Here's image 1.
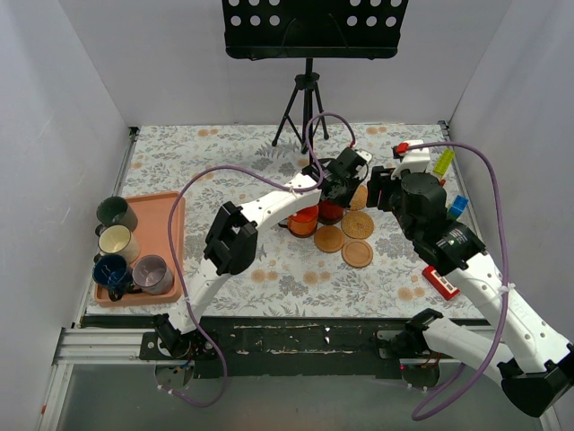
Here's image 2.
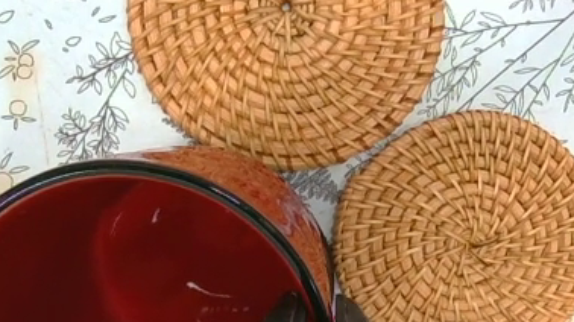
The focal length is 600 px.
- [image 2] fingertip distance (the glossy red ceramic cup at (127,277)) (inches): 2.9
